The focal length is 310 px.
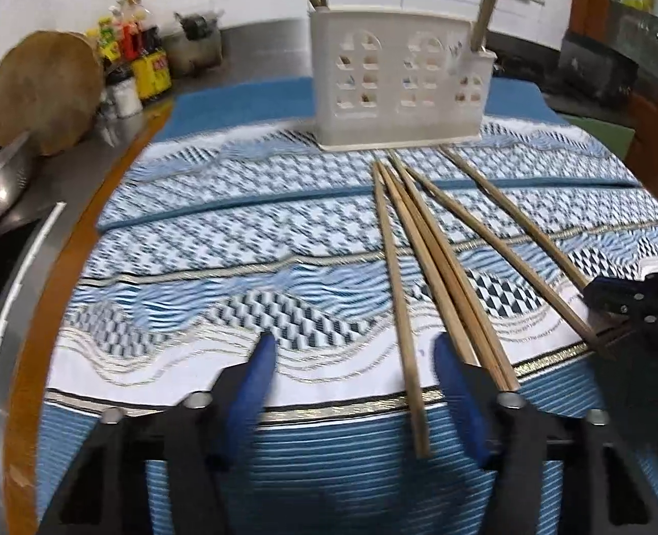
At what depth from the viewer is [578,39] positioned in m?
0.620

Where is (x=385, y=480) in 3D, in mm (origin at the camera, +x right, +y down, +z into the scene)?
(24, 98, 118)

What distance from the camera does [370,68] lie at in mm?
238

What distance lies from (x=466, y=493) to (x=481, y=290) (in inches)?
4.91

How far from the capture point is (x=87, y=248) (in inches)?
9.16

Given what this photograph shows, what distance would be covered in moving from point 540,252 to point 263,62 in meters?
0.873

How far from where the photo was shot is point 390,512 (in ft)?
0.351

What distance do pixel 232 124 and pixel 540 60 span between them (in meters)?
1.389

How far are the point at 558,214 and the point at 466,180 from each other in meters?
0.094

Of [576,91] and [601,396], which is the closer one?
[601,396]

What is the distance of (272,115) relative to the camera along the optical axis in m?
0.373

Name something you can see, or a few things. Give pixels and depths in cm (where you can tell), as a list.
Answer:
- patterned cloth (230, 245): 22.0 cm
- round wooden block (44, 86)
- white slotted utensil holder (402, 81): 25.0 cm

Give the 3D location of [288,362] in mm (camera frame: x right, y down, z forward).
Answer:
(-22, 50, 161)

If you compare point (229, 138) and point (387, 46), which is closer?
point (387, 46)

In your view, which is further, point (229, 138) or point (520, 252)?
point (229, 138)

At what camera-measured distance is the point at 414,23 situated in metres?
0.205

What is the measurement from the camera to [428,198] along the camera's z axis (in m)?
0.247

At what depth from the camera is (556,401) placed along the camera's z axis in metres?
0.129
